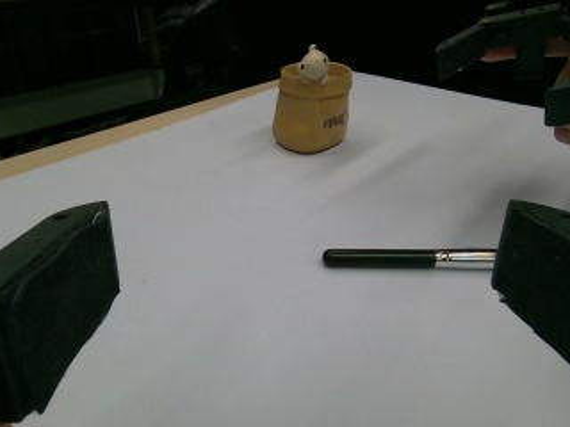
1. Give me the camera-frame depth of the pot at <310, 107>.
About 38.7 centimeters.
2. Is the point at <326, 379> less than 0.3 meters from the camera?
Yep.
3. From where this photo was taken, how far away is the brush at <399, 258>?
About 26.2 centimeters.
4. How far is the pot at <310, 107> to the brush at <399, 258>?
About 19.2 centimeters.
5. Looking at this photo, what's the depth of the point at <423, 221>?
About 31.4 centimeters.
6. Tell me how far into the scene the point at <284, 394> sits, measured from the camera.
About 19.0 centimeters.
